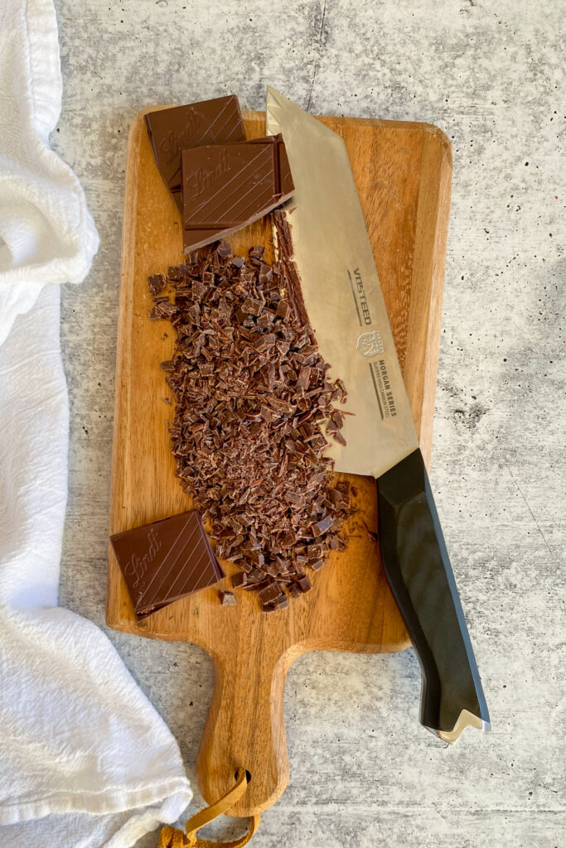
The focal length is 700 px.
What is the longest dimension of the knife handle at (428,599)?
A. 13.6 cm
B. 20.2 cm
A
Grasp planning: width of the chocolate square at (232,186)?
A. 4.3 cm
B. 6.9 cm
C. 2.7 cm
A
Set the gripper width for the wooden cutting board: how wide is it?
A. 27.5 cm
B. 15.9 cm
B
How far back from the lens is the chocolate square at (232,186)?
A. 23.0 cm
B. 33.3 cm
B
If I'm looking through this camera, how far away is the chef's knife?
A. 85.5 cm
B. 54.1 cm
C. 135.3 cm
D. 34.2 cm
D
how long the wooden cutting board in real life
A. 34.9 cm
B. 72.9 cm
A
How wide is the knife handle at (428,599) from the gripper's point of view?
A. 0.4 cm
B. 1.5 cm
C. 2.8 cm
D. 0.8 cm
C
